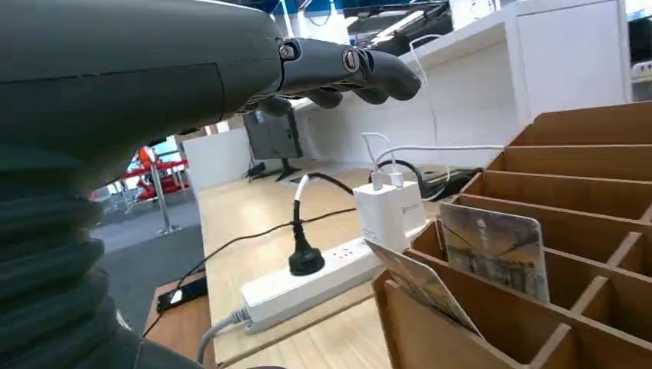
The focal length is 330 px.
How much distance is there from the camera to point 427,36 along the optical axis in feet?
1.783

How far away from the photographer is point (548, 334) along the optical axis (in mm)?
124
